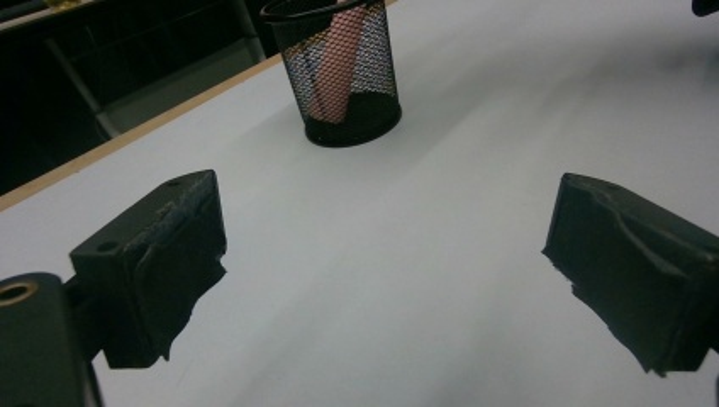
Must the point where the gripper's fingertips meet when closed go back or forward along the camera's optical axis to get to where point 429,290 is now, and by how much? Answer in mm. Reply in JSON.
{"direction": "forward", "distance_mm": 62}

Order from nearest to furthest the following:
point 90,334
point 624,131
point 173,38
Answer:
point 90,334 → point 624,131 → point 173,38

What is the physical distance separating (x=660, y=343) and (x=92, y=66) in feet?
5.923

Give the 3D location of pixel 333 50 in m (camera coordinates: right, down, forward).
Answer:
(-0.017, -0.101, 0.242)

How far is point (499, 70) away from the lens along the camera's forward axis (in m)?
0.337

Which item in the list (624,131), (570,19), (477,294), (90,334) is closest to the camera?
(90,334)

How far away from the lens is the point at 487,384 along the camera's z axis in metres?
0.137

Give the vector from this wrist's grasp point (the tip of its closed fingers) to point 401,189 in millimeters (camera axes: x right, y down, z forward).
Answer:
(17, -11, 125)

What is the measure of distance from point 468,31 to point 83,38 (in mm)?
1564

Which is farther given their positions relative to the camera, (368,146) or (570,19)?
(570,19)

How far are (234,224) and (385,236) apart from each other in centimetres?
10.3

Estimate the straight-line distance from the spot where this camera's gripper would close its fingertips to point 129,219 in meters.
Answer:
0.068

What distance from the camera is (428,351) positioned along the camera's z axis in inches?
5.94

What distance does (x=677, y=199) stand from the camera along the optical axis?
0.610 ft

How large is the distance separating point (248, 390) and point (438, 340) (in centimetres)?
8.2

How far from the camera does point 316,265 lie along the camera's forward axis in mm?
201

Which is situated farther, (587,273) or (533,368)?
(533,368)

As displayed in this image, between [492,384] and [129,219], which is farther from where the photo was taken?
[492,384]

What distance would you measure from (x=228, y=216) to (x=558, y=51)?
1.078 feet

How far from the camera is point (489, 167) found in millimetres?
235

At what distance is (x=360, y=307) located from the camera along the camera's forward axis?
0.174 metres

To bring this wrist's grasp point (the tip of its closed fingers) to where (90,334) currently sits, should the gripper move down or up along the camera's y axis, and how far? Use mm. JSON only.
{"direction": "down", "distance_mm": 21}

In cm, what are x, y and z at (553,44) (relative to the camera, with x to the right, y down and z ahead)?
(18.9, -15.5, 35.6)

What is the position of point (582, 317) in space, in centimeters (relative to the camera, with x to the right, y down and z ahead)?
(9.1, 4.7, 14.9)

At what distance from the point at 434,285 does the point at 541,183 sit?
3.74 inches

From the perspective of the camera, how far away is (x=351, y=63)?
25.1cm

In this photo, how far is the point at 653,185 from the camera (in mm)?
196
